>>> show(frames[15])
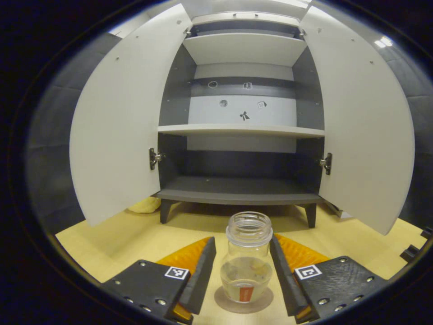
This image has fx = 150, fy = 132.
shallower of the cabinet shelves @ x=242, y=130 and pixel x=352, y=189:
pixel x=352, y=189
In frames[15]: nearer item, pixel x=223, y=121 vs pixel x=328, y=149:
pixel x=328, y=149
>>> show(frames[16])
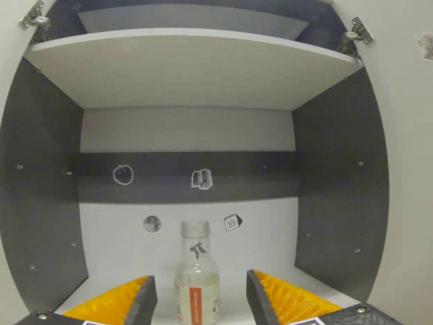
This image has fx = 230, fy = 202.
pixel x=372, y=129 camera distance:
0.285 metres
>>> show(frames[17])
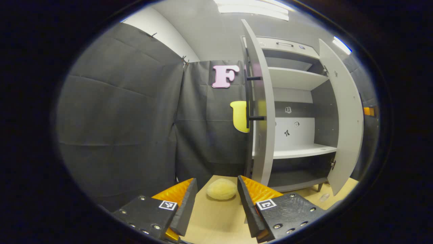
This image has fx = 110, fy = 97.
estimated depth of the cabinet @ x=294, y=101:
0.612 metres
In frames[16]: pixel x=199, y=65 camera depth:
0.318 metres
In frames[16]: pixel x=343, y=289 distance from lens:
0.305 metres
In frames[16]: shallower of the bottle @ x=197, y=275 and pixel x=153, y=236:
the bottle @ x=197, y=275
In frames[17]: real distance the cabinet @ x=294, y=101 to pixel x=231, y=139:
0.611 metres
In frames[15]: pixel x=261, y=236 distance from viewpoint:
0.112 metres
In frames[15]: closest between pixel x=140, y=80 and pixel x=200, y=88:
pixel x=140, y=80
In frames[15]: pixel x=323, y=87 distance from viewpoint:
0.278 metres
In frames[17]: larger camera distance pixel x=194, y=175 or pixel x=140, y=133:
pixel x=194, y=175
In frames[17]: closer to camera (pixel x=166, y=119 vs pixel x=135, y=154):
pixel x=135, y=154
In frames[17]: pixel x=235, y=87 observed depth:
0.966 metres
